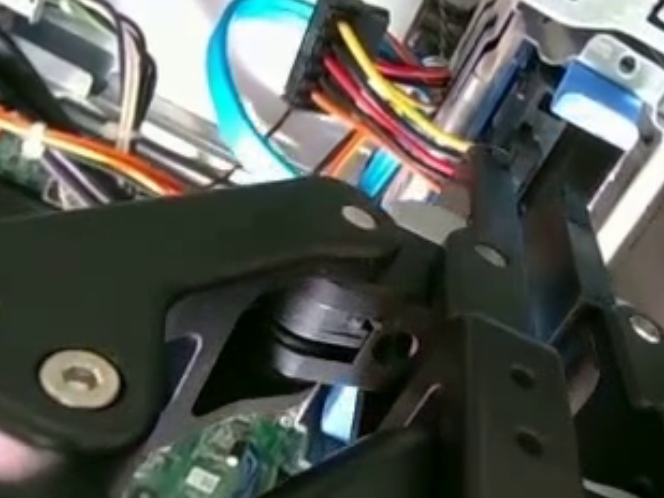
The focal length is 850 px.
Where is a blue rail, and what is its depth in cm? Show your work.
Location: (604, 91)
Endpoints: (557, 84), (641, 127)
Span in the image = √((641 - 557)² + (127 - 84)²) = 94 px
Real span ≈ 1.8 cm
Depth = focal length × real span / span in the image = 850 × 1.8 / 94 = 16.3 cm
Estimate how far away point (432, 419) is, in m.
0.093
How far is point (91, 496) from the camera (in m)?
0.069
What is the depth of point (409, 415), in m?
0.102
